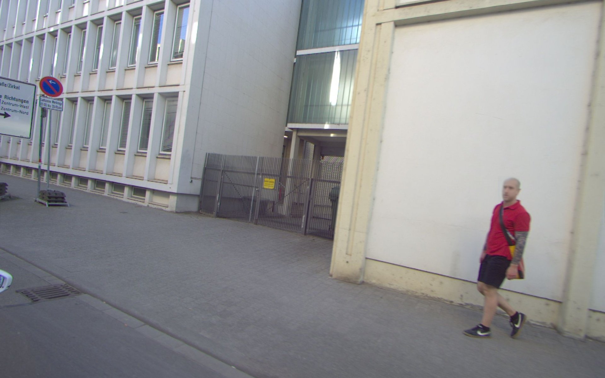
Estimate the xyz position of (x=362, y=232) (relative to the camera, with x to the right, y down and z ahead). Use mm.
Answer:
(951, 547, 5060)

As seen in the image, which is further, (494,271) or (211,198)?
(211,198)

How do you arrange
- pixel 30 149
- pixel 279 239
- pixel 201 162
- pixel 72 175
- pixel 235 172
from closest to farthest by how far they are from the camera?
pixel 279 239 < pixel 201 162 < pixel 235 172 < pixel 72 175 < pixel 30 149

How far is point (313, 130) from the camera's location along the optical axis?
14230 mm

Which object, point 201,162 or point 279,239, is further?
point 201,162

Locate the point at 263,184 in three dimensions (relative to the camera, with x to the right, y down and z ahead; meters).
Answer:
(-1.23, -0.39, 9.55)

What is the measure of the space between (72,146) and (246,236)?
34.5 ft

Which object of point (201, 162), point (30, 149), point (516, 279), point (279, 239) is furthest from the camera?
point (30, 149)

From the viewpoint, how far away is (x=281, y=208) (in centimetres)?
1530

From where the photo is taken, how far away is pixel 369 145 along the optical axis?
16.7ft

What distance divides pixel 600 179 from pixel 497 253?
5.26 feet

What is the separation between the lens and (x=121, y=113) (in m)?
12.4

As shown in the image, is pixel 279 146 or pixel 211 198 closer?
pixel 211 198

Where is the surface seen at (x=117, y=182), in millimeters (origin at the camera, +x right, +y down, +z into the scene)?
(-7038, -544, 11755)

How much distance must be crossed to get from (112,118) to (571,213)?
14.0 metres

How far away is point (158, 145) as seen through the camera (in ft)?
36.5

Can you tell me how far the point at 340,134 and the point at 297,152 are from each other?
92.0 inches

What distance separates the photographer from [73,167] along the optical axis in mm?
13525

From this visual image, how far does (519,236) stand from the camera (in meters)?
3.45

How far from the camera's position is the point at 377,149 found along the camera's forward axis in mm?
5008

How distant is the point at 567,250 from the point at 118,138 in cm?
1399

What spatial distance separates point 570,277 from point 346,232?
294 centimetres

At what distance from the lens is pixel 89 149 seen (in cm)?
1284
